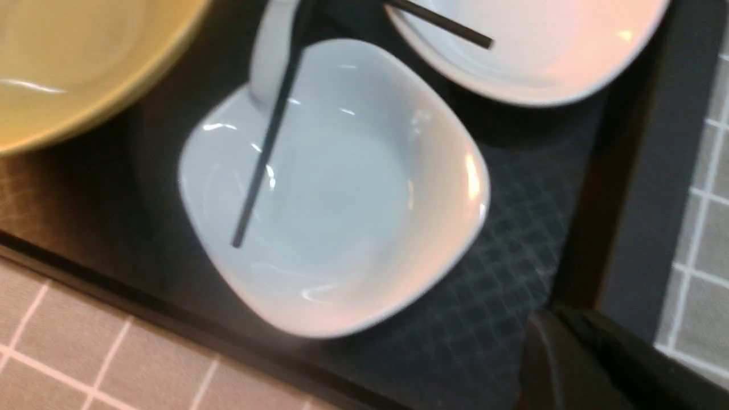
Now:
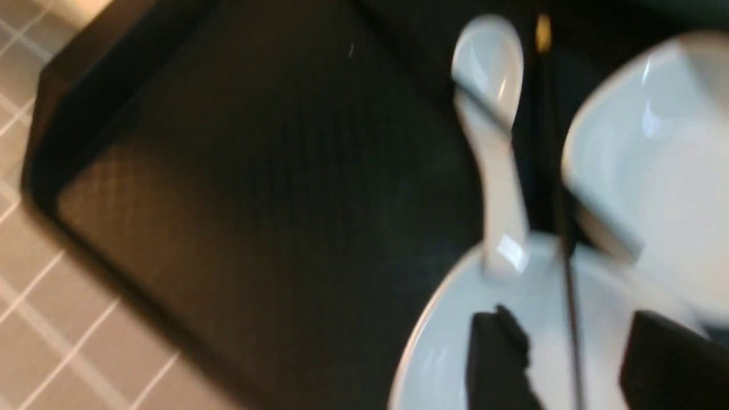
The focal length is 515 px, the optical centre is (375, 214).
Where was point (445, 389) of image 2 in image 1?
[328, 247]
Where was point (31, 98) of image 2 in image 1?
out of view
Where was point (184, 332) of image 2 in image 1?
[47, 263]
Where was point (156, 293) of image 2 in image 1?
[8, 232]
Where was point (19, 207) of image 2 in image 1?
out of view
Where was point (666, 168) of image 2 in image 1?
out of view
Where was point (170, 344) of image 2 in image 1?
[35, 278]
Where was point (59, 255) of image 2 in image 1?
out of view
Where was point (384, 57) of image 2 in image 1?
out of view
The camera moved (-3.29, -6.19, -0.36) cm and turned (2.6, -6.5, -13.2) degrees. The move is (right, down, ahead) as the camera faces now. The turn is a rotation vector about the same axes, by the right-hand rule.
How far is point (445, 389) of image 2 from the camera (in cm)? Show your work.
In image 1: (328, 247)
Lens distortion: small
Without the rotation = (328, 247) rotated by (-2.6, 6.5, 13.2) degrees = (377, 265)
Parallax in y = 265 − 389 = -124 px
Pixels from centre = 265 − 214 = 51 px
Depth = (focal length × move down − pixels from centre × move ahead) / parallax = (515 × (-6.19) − 51 × (-0.36)) / (-124) = (-3187.85 − (-18.36)) / (-124) = -3169.49 / (-124) = 25.6 cm
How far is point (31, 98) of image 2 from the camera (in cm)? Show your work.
In image 1: out of view, so can't triangulate
Depth by eye ≈ 33.5 cm
